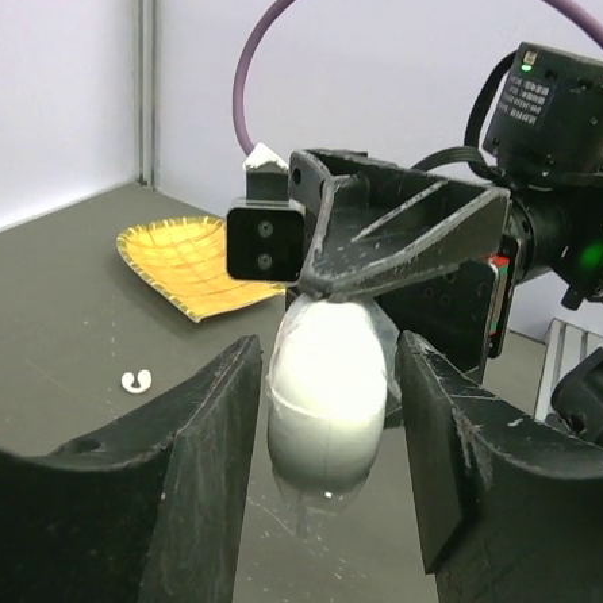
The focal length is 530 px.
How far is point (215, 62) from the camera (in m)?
0.81
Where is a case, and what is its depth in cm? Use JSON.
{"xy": [322, 394], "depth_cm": 10.6}
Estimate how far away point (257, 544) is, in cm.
40.3
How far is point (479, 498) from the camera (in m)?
0.07
